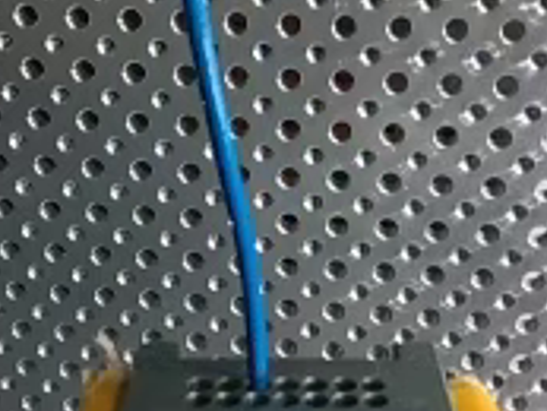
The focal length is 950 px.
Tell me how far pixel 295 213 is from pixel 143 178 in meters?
0.06

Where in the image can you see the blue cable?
(216, 102)

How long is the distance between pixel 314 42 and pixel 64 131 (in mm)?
107

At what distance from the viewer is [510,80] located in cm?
35.5

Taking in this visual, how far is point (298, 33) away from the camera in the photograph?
1.167ft

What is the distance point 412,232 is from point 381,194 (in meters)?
0.02

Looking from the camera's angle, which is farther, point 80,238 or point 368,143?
point 80,238

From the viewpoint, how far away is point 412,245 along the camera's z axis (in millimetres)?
387

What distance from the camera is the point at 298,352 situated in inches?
16.26

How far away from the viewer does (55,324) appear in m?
0.42

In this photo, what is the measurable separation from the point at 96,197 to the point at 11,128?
4.3cm

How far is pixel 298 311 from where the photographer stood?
40.4cm

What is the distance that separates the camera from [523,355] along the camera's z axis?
0.40 metres

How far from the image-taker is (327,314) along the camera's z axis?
0.41 metres

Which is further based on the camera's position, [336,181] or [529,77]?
[336,181]

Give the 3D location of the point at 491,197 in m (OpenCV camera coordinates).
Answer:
(0.085, -0.003, 0.372)

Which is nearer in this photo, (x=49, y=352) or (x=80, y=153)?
(x=80, y=153)

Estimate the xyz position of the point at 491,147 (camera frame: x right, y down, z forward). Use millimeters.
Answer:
(83, -22, 364)
